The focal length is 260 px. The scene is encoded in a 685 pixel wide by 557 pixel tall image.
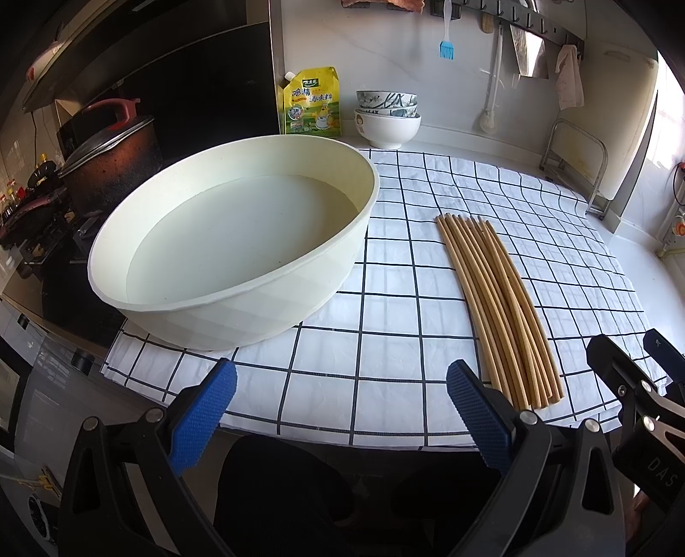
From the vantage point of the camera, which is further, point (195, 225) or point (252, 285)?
point (195, 225)

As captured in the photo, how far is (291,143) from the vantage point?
301 mm

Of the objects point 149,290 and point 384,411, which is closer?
point 384,411

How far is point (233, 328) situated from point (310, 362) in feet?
0.20

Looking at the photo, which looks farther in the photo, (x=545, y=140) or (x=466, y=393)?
(x=545, y=140)

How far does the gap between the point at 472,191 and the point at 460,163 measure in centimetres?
6.9

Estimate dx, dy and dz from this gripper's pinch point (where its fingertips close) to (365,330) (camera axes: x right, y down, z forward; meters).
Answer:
(0.018, -0.001, 0.070)

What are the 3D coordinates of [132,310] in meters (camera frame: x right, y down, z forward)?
(-0.122, 0.014, 0.116)

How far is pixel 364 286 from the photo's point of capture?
0.23 m

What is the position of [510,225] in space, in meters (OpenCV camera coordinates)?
(0.234, -0.087, 0.305)

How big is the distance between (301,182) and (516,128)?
0.57m

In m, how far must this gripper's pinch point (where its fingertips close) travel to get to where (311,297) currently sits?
0.05

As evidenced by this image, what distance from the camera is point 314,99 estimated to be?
0.47 m

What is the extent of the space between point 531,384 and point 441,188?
0.31m

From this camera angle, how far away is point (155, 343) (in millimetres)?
185

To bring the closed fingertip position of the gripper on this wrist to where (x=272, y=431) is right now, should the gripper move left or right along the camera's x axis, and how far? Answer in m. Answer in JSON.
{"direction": "left", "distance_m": 0.045}

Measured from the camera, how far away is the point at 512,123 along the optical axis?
447 millimetres

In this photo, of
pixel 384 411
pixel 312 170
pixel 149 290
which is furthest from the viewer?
pixel 312 170

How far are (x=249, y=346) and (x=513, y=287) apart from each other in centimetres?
25.4

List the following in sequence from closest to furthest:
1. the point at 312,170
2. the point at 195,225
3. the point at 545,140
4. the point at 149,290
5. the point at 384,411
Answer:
the point at 384,411 → the point at 149,290 → the point at 195,225 → the point at 312,170 → the point at 545,140

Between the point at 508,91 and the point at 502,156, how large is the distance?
0.18 metres

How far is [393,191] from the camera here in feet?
1.13

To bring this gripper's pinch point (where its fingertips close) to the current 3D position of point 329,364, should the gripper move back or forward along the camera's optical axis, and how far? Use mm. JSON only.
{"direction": "forward", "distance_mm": 50}

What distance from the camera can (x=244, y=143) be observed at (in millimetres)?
301

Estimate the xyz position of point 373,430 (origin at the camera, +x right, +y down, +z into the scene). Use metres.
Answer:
(0.020, 0.090, 0.147)

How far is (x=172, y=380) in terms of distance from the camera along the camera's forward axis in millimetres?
164

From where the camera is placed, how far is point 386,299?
22.1 centimetres
